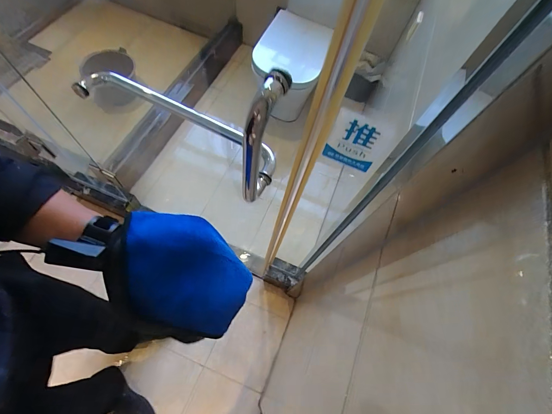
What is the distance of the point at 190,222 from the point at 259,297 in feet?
2.953

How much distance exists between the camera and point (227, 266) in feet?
1.395

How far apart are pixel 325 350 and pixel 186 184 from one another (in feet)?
3.506

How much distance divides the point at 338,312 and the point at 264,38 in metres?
1.345

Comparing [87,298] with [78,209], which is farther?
[87,298]

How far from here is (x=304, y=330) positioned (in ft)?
3.940

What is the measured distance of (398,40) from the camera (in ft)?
4.603

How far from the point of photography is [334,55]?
0.285 metres

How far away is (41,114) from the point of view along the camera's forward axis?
123.7cm

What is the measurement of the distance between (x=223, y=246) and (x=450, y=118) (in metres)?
0.353

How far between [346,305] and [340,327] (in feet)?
0.303

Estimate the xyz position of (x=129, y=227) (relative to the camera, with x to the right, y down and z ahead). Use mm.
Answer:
(-208, 29, 398)

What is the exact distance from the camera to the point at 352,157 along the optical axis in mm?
439

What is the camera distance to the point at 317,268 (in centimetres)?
122.1

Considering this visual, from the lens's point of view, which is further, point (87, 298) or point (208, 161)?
point (208, 161)

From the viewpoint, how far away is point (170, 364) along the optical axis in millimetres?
1105

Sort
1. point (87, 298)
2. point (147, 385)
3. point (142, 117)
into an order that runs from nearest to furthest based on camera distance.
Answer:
point (87, 298)
point (147, 385)
point (142, 117)

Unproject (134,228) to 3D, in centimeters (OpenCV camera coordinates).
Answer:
(-20.2, 3.1, 39.9)

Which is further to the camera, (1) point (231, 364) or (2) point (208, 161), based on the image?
(2) point (208, 161)

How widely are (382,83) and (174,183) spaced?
125.0cm

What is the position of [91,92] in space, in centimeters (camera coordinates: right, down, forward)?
(-97.9, -61.0, 148.7)

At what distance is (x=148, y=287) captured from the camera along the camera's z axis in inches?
15.12

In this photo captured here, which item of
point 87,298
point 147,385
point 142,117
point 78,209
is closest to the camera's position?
point 78,209
